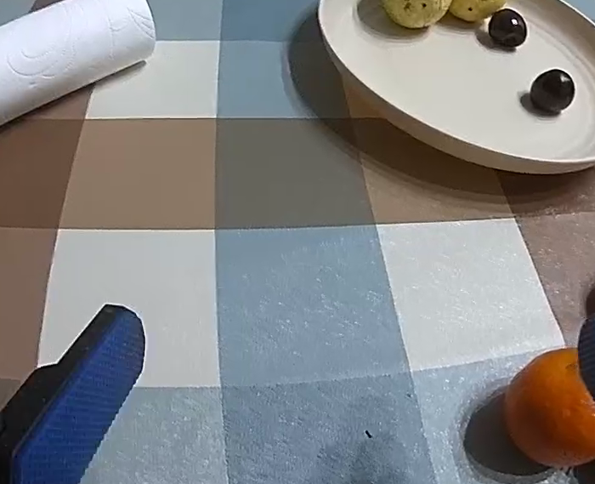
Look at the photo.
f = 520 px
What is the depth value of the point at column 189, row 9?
0.348 m
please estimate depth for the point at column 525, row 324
0.227 m
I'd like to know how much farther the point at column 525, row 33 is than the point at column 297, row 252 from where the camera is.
0.095 m
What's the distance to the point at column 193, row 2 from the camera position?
0.355 m
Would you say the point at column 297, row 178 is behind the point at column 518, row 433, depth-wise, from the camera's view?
yes
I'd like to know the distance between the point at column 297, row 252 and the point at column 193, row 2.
0.227 m
